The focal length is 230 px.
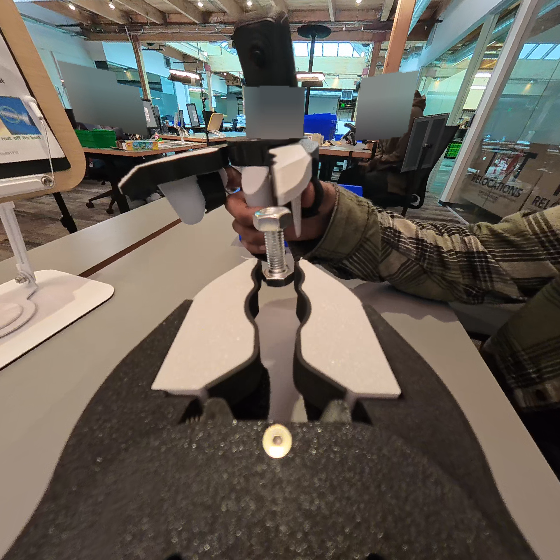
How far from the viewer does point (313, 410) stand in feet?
0.730

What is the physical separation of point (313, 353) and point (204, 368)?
0.108 feet

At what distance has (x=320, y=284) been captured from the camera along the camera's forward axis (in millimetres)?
105

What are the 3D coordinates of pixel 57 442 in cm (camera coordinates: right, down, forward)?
(-18.0, 13.2, 19.1)

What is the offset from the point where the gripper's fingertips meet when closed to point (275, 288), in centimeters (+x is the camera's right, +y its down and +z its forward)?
(-0.6, 2.4, 24.1)

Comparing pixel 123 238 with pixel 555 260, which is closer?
pixel 555 260

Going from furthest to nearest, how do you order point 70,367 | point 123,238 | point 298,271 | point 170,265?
point 123,238
point 170,265
point 70,367
point 298,271

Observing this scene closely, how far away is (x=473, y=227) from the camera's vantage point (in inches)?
12.81

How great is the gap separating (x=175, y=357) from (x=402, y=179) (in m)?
2.028

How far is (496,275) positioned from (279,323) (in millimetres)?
280

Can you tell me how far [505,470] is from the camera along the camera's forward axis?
0.190 m

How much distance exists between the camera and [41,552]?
38 millimetres

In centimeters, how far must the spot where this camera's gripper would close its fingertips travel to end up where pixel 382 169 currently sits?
193.2

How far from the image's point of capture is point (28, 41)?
26.3 centimetres

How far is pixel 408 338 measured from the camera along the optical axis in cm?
30.6

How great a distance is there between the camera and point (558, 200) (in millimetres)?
2149

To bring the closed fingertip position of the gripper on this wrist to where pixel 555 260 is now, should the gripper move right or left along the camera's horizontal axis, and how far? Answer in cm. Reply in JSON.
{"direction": "right", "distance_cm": 31.5}

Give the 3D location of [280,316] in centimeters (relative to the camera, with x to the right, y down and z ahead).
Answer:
(0.0, 5.2, 32.9)

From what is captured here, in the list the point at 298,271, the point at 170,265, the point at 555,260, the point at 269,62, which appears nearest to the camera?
the point at 298,271

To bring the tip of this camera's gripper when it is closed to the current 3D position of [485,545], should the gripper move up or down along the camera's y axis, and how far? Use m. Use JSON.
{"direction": "down", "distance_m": 0.053}

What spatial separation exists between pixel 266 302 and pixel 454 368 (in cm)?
24.6

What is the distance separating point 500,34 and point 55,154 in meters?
5.493

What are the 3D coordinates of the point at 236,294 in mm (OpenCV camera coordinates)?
(-18, 6, 97)

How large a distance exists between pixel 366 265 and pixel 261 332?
166 mm

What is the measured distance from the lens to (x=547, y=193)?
2294 mm

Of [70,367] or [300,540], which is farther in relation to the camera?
[70,367]

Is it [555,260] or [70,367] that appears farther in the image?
[555,260]
